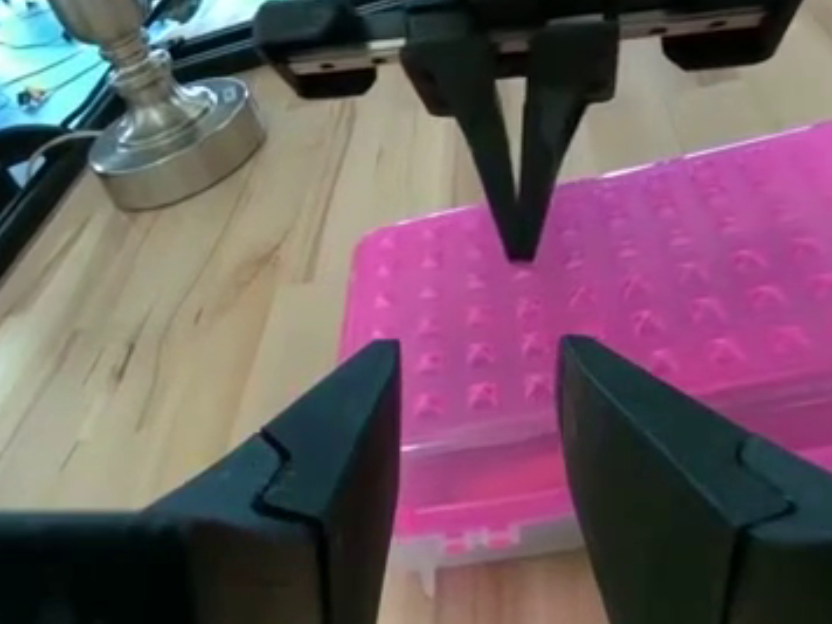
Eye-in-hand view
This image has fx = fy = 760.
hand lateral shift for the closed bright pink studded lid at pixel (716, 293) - Right: 7.9 cm
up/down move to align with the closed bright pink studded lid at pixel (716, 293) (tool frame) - Down: 3.4 cm
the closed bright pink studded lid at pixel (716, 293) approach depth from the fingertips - 10.8 cm
